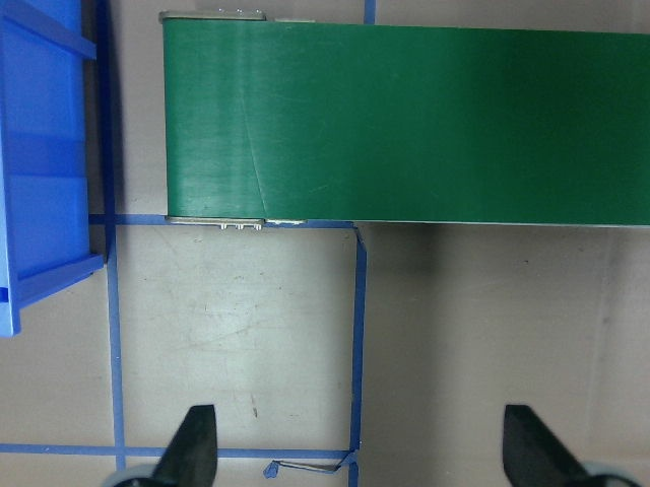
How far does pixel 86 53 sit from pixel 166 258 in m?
0.19

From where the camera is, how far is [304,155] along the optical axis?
373mm

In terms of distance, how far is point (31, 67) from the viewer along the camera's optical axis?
1.126ft

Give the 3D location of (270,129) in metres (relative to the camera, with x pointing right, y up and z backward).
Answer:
(-0.045, 0.091, -0.370)

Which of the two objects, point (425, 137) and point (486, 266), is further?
point (486, 266)

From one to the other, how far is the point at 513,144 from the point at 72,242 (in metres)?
0.38

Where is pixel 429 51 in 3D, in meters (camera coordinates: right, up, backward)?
(0.078, 0.150, -0.362)

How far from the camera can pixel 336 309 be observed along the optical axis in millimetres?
464

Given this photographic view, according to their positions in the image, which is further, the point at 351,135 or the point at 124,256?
the point at 124,256

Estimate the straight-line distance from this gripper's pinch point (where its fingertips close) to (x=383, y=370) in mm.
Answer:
324

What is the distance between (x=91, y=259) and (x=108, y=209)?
0.165 ft

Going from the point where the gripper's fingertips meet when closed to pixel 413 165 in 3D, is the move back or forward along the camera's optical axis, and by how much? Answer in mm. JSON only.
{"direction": "forward", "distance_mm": 214}

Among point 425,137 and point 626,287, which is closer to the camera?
point 425,137

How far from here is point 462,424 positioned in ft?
1.59

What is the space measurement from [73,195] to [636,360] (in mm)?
563

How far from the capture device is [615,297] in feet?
1.53

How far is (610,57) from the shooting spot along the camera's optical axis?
365 millimetres

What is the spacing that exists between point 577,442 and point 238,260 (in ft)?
1.30

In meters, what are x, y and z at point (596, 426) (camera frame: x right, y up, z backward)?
(0.278, -0.188, -0.486)

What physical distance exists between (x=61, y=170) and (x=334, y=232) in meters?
0.24

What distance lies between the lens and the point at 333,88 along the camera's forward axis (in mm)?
366

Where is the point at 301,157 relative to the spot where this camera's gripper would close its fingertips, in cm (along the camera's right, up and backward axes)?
(-3.3, 12.7, -21.3)

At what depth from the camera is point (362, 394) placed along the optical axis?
1.565 ft

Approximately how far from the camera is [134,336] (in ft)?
1.53

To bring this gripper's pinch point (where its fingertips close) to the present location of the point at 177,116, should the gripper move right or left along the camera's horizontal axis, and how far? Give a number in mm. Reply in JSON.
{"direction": "left", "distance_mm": 130}
